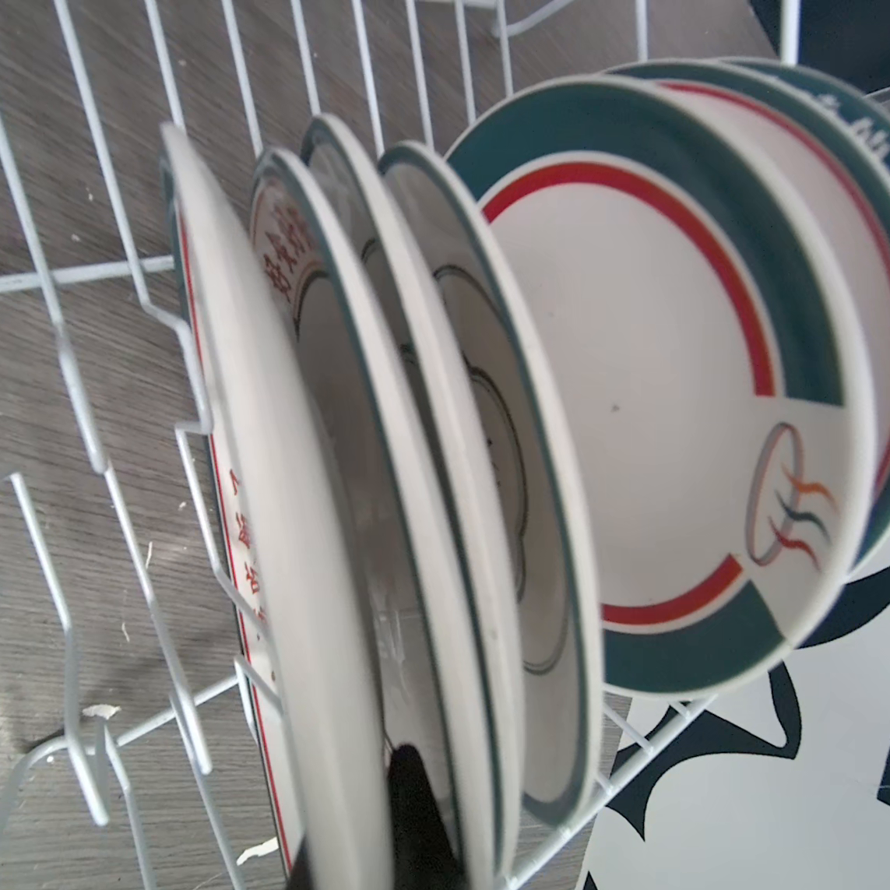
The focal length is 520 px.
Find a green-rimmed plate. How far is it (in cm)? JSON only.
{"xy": [663, 241], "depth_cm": 13.0}
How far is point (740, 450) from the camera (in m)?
0.13
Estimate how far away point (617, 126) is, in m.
0.13
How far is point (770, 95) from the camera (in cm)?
13.0
